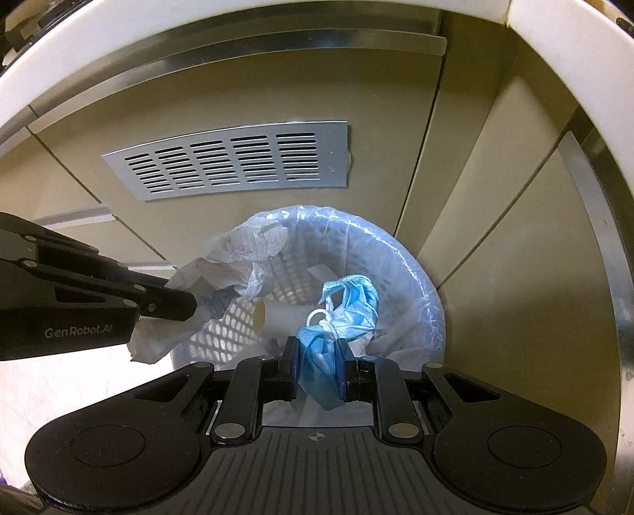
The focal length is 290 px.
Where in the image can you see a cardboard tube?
(281,315)

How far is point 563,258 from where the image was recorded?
0.336 ft

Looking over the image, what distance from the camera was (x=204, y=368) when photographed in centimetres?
8.6

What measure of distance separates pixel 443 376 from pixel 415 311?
7.12 inches

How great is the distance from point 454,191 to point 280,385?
236 mm

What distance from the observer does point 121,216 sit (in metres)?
0.312

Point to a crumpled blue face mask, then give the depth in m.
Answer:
[341,309], 0.159 m

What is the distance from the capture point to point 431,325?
22.9 centimetres

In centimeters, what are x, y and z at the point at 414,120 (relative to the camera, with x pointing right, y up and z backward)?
(7.1, 10.8, -18.1)

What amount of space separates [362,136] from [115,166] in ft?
0.750

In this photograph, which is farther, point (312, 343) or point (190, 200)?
point (190, 200)

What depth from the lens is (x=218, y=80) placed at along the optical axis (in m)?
0.157

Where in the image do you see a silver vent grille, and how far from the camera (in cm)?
[238, 164], 23.9 cm

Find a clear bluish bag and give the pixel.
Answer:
(420, 285)

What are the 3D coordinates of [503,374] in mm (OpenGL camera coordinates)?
(124, -66, -157)

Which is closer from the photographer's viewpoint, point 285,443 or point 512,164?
point 285,443

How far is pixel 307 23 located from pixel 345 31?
0.021 meters

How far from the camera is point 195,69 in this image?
0.482 ft

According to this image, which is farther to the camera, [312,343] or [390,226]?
[390,226]

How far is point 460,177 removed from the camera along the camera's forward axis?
0.227 meters

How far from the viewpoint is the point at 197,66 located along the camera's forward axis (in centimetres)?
14.5
